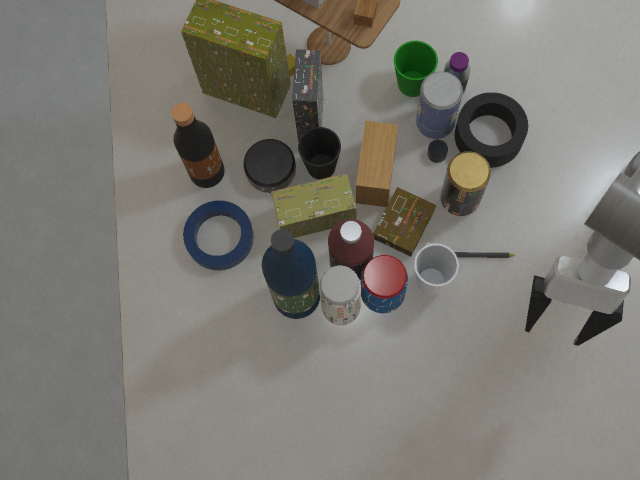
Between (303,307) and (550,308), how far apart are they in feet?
1.288

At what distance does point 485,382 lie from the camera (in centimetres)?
139.0

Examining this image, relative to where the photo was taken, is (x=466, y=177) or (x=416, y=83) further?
(x=416, y=83)

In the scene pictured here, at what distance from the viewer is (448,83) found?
1408mm

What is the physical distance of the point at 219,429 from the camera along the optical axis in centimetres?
138.3

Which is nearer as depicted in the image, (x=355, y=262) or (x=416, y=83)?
(x=355, y=262)

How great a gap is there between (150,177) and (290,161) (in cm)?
24.0

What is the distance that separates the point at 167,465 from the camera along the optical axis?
4.496ft

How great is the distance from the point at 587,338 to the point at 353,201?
16.15 inches

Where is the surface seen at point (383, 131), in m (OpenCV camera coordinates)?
(0.101, -0.172, 1.430)

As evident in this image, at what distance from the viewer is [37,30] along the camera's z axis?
8.483ft

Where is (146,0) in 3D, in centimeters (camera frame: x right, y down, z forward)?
(-31.1, -42.9, 161.3)

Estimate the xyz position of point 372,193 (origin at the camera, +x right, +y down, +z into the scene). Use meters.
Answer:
(0.083, -0.074, 1.429)

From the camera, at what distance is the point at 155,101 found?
155.3cm

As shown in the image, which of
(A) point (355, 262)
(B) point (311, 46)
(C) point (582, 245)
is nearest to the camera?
(A) point (355, 262)

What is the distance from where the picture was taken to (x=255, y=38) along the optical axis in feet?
4.421

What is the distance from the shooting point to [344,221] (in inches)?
53.11

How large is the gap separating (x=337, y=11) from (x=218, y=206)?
36.3 cm

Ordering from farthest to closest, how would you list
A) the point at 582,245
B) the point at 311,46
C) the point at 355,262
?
the point at 311,46 → the point at 582,245 → the point at 355,262

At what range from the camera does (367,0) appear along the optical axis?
4.483ft

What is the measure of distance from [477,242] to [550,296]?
32.4cm

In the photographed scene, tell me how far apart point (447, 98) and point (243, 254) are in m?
0.404
